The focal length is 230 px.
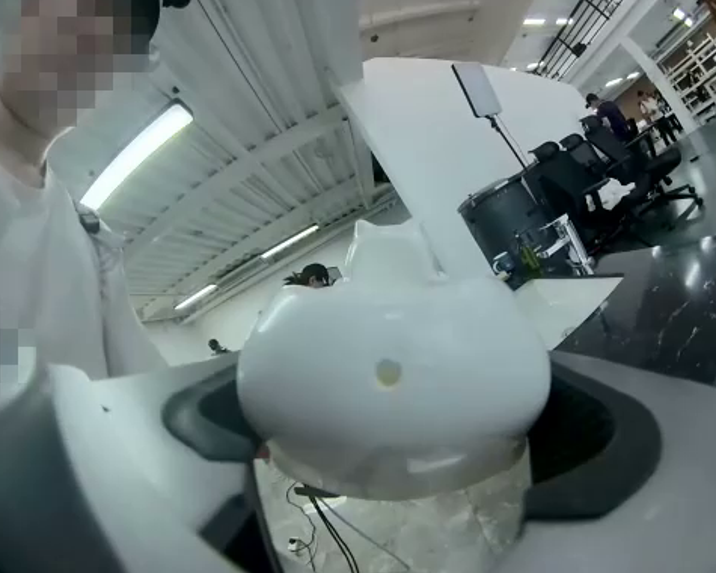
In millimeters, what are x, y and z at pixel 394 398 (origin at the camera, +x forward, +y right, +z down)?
(65, 10, 33)

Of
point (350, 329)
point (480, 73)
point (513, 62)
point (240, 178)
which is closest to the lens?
point (350, 329)

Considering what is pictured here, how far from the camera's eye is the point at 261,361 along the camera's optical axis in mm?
71

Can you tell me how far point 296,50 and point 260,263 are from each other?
4374mm

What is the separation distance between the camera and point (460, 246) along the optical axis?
5.039 feet

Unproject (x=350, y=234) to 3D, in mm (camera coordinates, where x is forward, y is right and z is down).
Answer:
(5376, -196, -1241)

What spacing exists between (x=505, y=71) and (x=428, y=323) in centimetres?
453.0

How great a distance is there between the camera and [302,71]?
1.457 m

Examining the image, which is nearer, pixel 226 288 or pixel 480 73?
pixel 480 73

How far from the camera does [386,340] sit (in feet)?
0.213

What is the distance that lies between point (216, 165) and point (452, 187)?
247.6 cm

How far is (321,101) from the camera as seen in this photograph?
6.272 ft

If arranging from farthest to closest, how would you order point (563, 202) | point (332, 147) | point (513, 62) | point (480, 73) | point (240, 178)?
1. point (513, 62)
2. point (332, 147)
3. point (240, 178)
4. point (563, 202)
5. point (480, 73)

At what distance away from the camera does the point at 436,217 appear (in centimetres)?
155.7

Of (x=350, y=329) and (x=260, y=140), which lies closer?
(x=350, y=329)

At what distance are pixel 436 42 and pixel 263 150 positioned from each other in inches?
256.75

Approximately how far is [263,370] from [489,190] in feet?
6.503

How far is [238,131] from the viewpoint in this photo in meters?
1.843

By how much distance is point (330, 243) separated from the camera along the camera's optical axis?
5.423 metres

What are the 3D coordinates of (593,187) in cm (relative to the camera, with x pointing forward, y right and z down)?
(99.6, 165.0, -62.2)

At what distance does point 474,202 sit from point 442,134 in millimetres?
871

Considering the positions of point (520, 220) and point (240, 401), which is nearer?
point (240, 401)

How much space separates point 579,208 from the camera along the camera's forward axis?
1.243 metres
